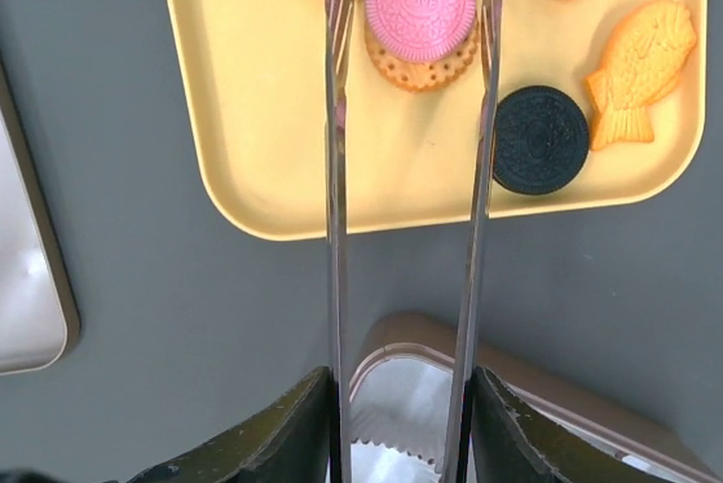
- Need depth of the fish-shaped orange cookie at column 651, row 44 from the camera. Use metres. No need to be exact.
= 0.20
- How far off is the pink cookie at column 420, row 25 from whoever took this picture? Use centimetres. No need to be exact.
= 20
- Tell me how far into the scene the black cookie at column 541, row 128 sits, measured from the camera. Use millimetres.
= 217
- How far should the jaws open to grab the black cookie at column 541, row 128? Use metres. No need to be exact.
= 0.04
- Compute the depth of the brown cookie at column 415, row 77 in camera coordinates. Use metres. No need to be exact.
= 0.21
